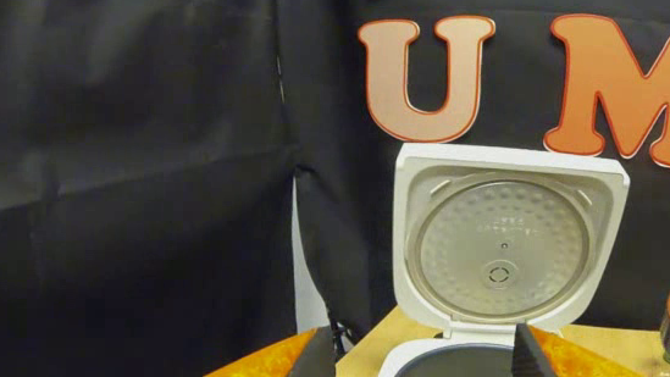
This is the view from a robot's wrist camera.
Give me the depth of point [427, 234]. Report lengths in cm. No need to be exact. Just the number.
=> 40
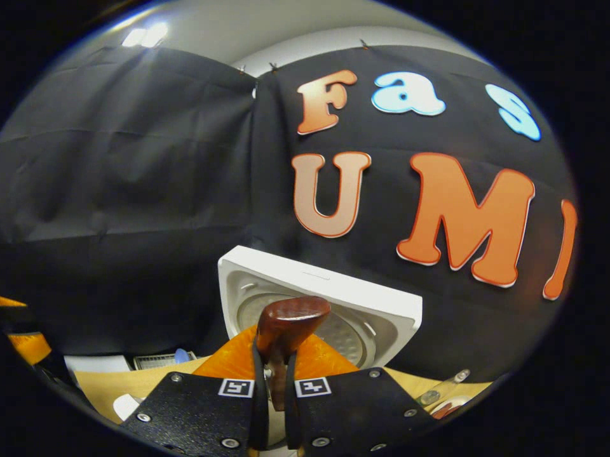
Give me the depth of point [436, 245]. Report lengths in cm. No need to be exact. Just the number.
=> 43
